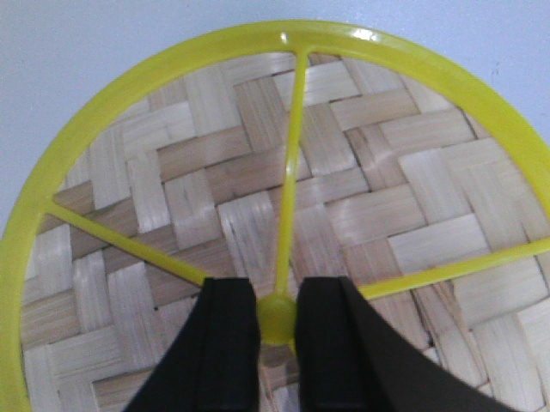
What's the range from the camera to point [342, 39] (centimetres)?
Looks like 16.0 centimetres.
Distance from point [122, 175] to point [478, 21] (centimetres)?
Somewhere around 27.5 centimetres.
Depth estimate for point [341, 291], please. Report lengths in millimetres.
Looks like 105 millimetres.
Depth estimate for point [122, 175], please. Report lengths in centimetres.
About 15.0 centimetres from the camera.
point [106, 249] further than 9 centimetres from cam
Yep
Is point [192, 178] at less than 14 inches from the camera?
Yep
